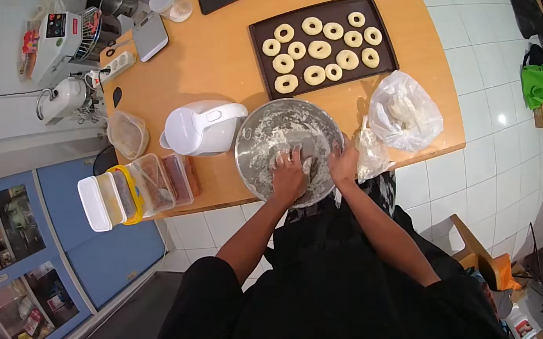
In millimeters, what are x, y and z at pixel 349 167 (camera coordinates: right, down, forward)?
(167, -4, 502)

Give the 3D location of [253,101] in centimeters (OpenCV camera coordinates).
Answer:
(-5.1, -19.2, 65.8)

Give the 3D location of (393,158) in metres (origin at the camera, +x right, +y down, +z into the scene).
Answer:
(0.334, -0.027, 0.600)

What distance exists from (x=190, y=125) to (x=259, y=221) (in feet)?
0.831

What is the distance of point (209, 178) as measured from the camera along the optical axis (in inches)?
29.25

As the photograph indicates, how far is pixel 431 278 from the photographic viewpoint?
285mm

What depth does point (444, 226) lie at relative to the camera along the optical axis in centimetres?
125.6

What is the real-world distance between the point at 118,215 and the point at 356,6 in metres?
0.906

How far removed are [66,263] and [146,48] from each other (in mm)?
1105

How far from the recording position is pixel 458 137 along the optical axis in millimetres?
544

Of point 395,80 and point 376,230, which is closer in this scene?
point 376,230

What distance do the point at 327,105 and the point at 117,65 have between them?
2.486 feet

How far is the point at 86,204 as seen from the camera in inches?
20.65

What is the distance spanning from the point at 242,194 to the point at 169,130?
1.072 feet

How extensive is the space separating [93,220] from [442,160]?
1.678 metres

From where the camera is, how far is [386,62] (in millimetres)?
544

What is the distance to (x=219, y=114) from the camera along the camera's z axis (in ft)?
1.558

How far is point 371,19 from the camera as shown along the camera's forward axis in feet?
1.728

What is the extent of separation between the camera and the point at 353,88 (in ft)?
1.946
